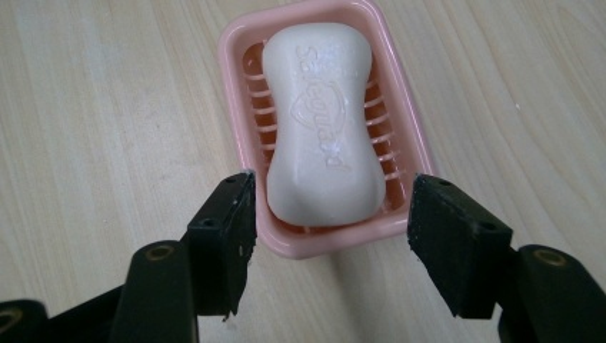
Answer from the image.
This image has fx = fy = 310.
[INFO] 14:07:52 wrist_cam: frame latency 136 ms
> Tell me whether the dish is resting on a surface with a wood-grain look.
Yes, the dish is on a pale surface with a wood-grain look.
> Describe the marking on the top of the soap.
It has embossed lettering with a heart-like outline around part of it.
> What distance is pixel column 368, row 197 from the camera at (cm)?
12.8 cm
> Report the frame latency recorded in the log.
136 ms
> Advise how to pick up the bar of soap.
Grip it gently but securely across its narrow middle, as it could be slippery.
